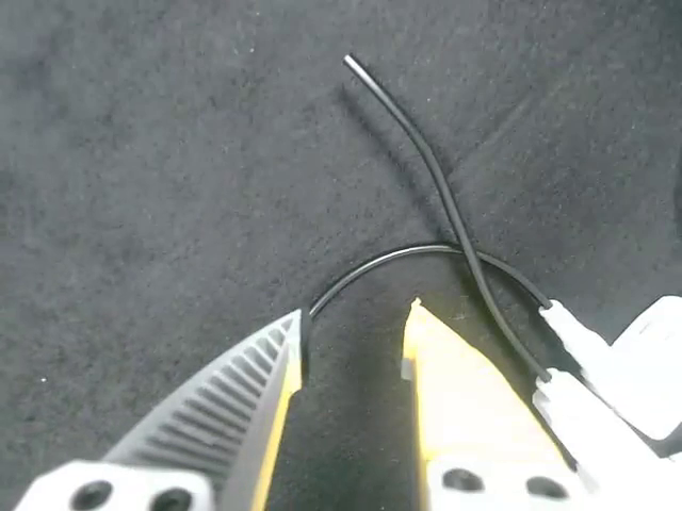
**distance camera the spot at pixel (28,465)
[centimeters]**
15.4

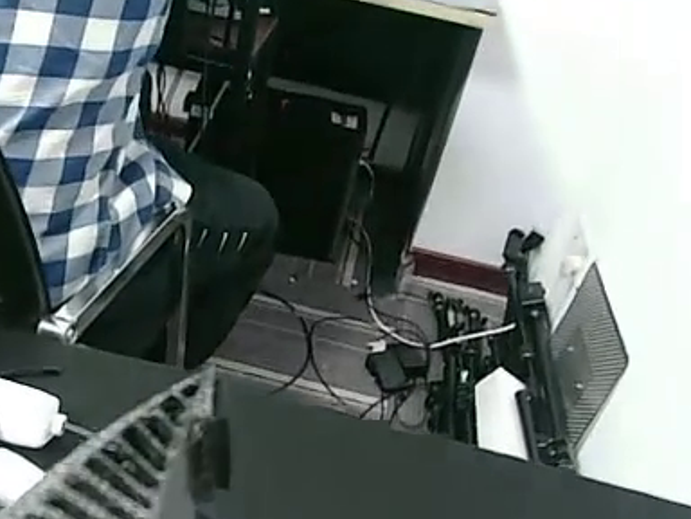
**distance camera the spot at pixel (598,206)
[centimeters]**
131.9

